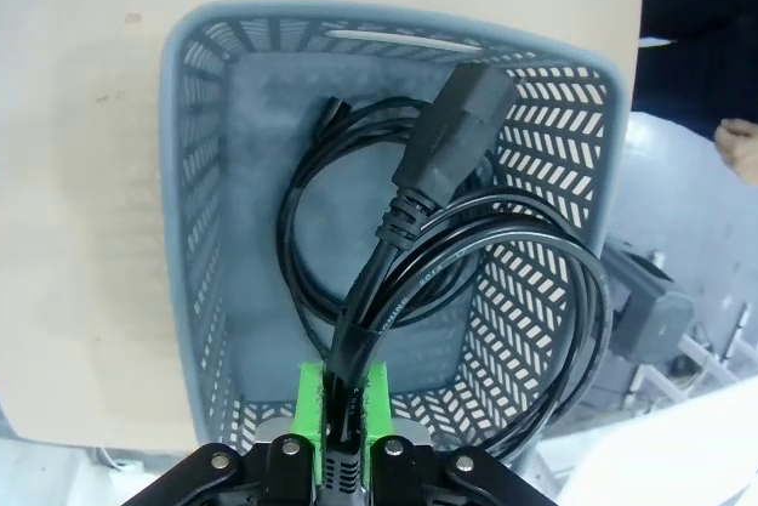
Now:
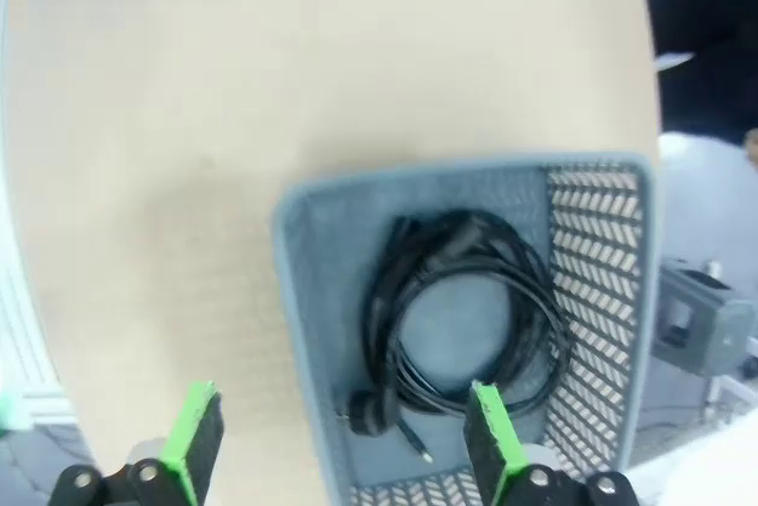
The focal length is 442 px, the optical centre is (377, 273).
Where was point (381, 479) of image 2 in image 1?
[270, 397]
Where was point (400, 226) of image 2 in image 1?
[330, 108]
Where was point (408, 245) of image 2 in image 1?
[332, 128]
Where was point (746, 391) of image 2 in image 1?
[670, 387]
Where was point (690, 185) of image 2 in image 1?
[651, 172]
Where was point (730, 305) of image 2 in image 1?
[670, 296]
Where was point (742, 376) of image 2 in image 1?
[668, 372]
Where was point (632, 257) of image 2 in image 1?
[587, 180]
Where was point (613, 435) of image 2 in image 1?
[534, 384]
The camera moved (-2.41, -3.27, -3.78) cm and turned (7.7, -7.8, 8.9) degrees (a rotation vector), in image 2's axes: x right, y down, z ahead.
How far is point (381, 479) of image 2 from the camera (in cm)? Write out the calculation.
Match in image 1: (270, 397)
Lens distortion: too large to triangulate
Depth by eye ≈ 39.4 cm
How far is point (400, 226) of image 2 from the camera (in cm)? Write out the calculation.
Match in image 1: (330, 108)
Lens distortion: too large to triangulate
Depth by eye ≈ 32.8 cm
